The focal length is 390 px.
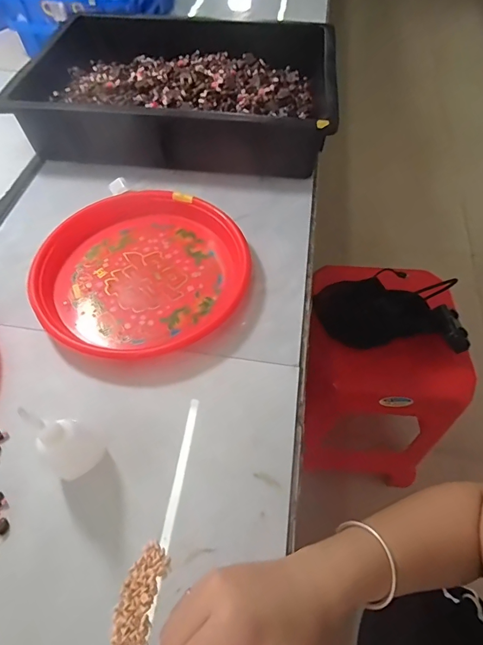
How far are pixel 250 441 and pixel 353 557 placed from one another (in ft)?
0.383

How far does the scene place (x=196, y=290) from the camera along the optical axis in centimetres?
44.7

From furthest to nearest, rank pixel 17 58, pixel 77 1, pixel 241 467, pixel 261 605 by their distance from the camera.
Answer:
pixel 17 58, pixel 77 1, pixel 241 467, pixel 261 605

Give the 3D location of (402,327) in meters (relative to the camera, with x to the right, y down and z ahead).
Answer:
(0.307, 0.009, 0.748)

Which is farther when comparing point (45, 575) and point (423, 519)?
point (423, 519)

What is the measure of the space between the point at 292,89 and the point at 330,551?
24.98 inches

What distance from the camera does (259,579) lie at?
0.254 meters

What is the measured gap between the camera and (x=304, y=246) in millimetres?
488

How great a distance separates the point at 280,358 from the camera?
40.1 centimetres

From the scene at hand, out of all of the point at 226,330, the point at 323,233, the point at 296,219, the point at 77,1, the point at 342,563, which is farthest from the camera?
the point at 323,233

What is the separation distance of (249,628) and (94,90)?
67.3 cm

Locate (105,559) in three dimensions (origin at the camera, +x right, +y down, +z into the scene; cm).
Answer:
(-10.7, 18.5, 30.6)

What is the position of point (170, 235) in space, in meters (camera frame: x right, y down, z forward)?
(-0.090, -0.110, 0.489)

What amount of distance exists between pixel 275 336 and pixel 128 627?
0.271m

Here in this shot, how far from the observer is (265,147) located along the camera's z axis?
0.495 metres

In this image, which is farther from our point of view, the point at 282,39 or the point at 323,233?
the point at 323,233

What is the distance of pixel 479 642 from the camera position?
0.501 metres

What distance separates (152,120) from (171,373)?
33.5 cm

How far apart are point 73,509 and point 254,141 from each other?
0.446 m

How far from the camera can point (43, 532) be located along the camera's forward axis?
31.3 cm

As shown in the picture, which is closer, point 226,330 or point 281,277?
point 226,330

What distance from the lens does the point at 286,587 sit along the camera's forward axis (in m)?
0.247

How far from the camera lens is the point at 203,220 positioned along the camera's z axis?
0.495m
